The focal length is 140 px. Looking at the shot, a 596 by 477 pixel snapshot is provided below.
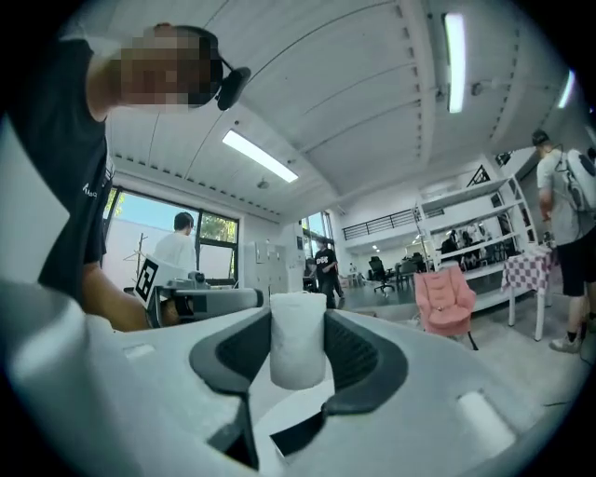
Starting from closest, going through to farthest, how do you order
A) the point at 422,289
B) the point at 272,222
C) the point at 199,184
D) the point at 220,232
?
the point at 422,289 < the point at 199,184 < the point at 220,232 < the point at 272,222

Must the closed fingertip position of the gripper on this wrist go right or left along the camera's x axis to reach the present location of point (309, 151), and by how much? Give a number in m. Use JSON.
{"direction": "right", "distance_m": 0.183}

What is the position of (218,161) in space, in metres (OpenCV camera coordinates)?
(-1.355, -1.278, 2.013)

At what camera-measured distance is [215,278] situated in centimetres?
274.2

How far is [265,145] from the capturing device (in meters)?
1.891

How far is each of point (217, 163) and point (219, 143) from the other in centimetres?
44.5

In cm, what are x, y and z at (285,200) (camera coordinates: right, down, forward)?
(-34.8, -95.0, 355.4)

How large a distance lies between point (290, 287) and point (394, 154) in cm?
370.0

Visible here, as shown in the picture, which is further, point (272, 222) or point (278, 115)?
point (272, 222)

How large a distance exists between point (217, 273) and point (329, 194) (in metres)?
3.159

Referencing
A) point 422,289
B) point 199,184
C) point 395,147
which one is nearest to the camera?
point 422,289

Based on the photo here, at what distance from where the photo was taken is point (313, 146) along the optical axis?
1933mm

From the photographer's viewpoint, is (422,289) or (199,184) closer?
(422,289)

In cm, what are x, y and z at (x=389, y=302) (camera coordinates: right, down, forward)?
(220.4, 157.5, 289.5)

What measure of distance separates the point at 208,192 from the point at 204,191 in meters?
0.081

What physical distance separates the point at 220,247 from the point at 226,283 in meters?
0.836

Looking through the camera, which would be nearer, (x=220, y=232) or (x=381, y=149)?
(x=381, y=149)

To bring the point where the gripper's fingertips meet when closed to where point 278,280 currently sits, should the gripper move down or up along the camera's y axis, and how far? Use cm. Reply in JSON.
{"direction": "down", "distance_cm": 94.2}

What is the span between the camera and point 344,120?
156.2 centimetres

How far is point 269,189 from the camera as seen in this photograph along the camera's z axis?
3.010 m

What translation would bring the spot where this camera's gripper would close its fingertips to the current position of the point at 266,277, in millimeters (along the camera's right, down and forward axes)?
(-672, 787, 2768)

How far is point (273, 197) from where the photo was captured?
3.346 metres

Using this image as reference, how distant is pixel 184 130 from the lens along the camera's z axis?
4.342 ft

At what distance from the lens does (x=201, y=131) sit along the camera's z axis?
1427 millimetres

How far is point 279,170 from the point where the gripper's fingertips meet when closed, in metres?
2.152

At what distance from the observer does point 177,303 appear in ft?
0.478

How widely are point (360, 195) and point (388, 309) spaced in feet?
8.406
